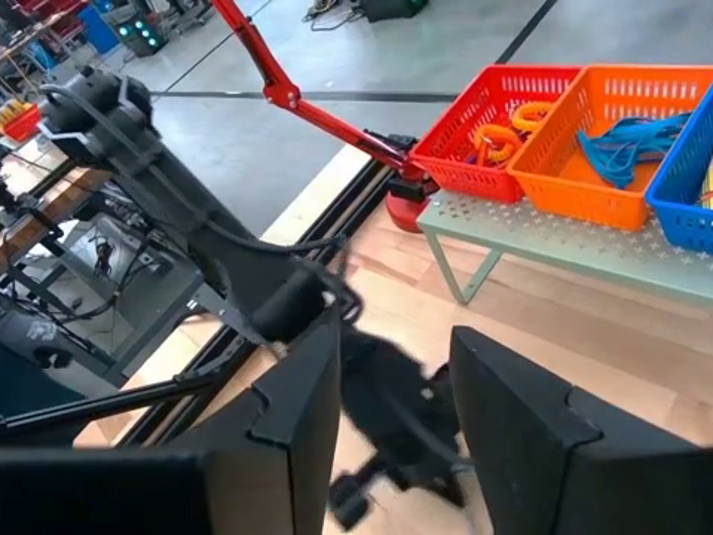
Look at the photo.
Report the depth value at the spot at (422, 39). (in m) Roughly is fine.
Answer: approx. 3.2 m
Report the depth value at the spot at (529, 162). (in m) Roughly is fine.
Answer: approx. 0.4 m
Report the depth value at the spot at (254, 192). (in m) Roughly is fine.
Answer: approx. 2.8 m
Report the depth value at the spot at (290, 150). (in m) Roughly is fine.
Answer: approx. 2.9 m
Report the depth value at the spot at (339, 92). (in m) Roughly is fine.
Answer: approx. 3.2 m
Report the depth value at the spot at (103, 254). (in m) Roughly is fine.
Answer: approx. 2.5 m
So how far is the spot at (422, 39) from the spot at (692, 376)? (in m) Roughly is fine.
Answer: approx. 3.2 m
